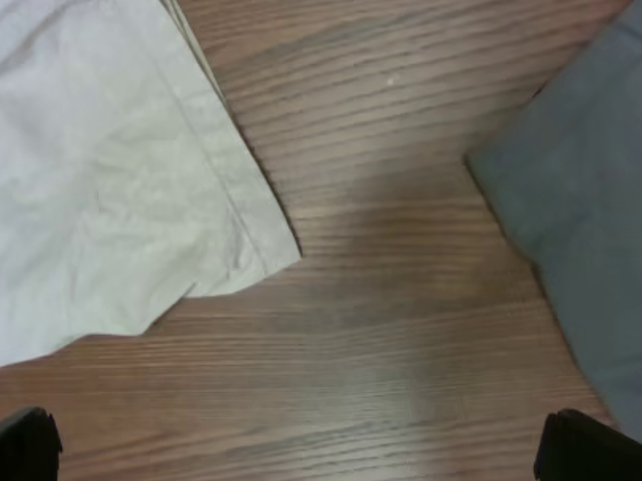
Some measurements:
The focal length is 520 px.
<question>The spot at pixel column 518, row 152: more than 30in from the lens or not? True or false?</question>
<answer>false</answer>
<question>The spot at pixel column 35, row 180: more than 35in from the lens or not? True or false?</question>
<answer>false</answer>
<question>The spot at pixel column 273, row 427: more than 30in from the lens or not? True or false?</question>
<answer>false</answer>
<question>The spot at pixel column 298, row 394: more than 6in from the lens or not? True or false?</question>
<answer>true</answer>
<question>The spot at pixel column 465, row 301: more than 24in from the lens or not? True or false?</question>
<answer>false</answer>
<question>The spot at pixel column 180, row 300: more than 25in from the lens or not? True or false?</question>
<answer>false</answer>
